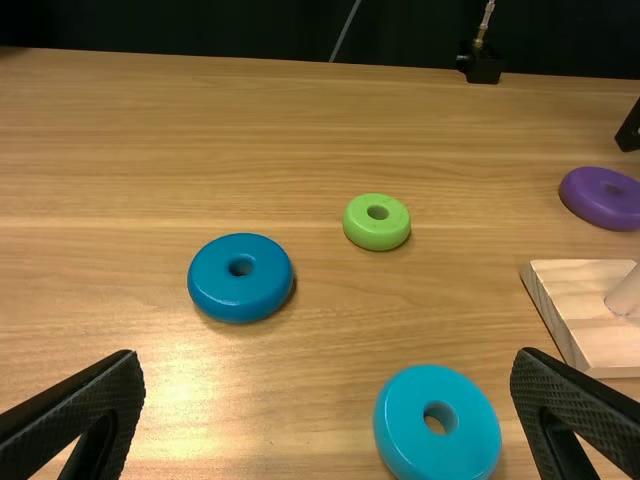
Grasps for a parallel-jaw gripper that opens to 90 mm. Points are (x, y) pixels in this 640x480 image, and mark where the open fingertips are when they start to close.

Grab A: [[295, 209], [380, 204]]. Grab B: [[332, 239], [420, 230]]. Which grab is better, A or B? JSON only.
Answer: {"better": "B", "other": "slips"}

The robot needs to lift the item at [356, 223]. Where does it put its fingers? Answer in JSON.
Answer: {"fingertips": [[330, 218], [421, 238]]}

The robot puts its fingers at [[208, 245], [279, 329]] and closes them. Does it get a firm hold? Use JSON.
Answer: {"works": true}

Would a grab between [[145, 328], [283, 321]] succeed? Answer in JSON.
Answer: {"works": false, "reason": "slips"}

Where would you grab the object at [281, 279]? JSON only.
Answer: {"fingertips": [[172, 292], [306, 275]]}

